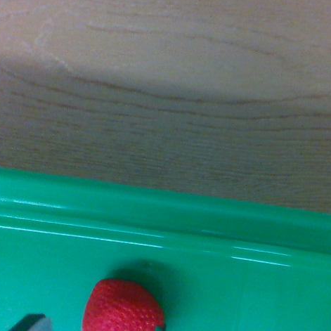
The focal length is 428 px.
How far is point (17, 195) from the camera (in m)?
0.145
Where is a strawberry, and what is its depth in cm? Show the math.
Position in the image: (123, 306)
Opposite edges: (86, 304), (159, 304)
Apparent size = 159 - 86 = 73 px
Real size ≈ 4.1 cm
Depth = focal length * real size / apparent size = 428 * 4.1 / 73 = 24.0 cm
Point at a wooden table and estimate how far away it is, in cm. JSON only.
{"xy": [192, 100], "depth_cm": 27.8}
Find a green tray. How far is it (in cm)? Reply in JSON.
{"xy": [262, 229], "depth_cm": 14.4}
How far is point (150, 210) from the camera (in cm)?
14.6
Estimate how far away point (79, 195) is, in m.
0.146
